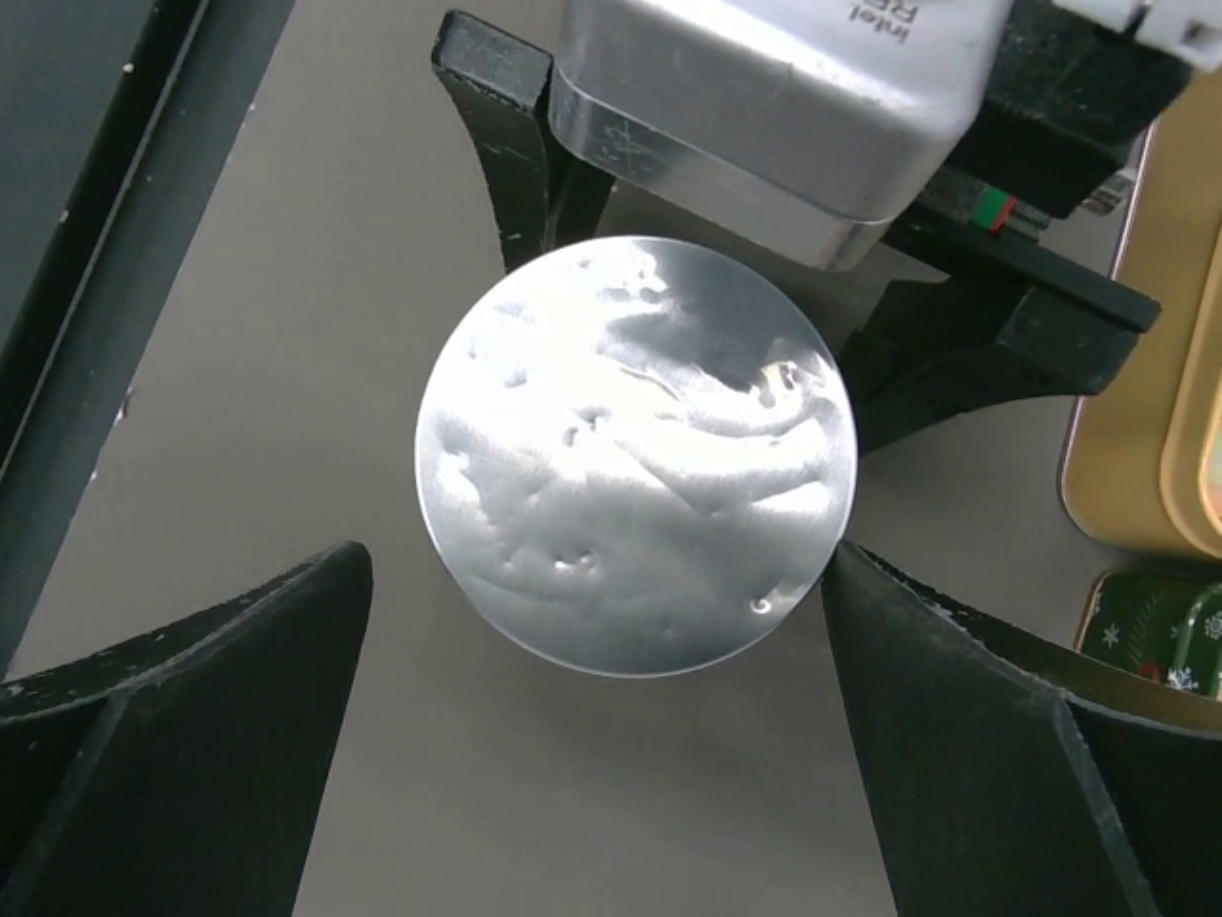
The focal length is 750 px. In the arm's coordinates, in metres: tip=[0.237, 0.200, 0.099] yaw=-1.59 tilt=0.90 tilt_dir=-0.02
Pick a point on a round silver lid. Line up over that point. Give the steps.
Round silver lid: pixel (638, 440)
Going straight down, the gripper lands at: (592, 566)
Offset right in the image ≈ 0.009 m
Offset up in the image ≈ 0.025 m
Image right, in the arm's axes = (cos(yaw), sin(yaw)) = (cos(-1.59), sin(-1.59)) = (-0.019, -1.000)
Image up, in the arm's axes = (-sin(yaw), cos(yaw)) = (1.000, -0.019)
Move = offset right × image right + offset up × image up = 0.009 × (-0.019, -1.000) + 0.025 × (1.000, -0.019) = (0.025, -0.009) m
Goal = tip + move = (0.237, 0.200) + (0.025, -0.009) = (0.262, 0.191) m
Distance to move = √(0.025² + (-0.009)²) = 0.027 m
Lined up already (within 0.02 m)? 0.027 ≥ 0.02, so no
